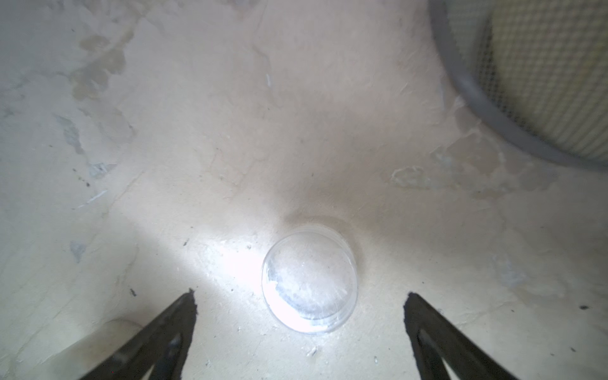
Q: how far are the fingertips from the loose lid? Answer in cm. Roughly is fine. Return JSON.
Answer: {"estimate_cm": 6}
